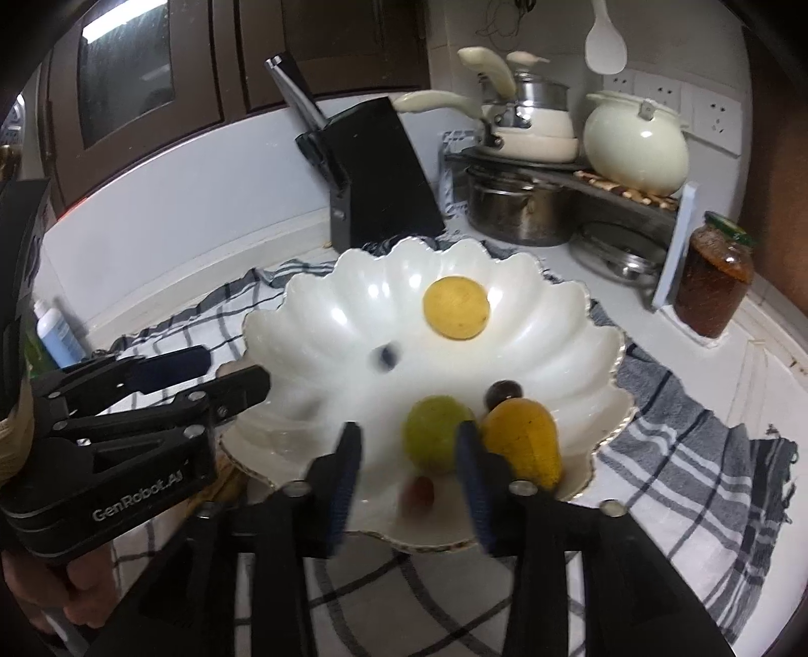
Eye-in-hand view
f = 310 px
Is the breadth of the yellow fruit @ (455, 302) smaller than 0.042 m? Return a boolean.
False

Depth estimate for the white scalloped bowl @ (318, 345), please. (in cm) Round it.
I'd say 28 cm.

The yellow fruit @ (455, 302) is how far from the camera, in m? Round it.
The camera is 0.25 m from the yellow fruit @ (455, 302).

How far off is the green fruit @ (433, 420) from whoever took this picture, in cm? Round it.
It's 17 cm away.

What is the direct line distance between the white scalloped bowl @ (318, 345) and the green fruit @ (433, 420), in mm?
Around 148 mm.

